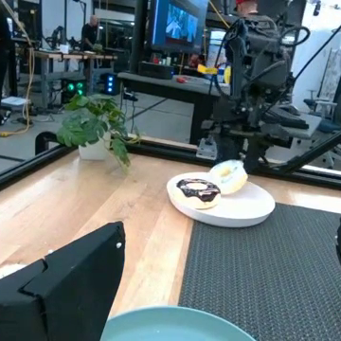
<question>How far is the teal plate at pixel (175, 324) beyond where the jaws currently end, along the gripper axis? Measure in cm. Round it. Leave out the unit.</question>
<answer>12</answer>
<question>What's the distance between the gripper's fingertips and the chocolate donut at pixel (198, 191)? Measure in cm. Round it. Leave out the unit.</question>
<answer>42</answer>
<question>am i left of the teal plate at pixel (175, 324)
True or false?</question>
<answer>False</answer>
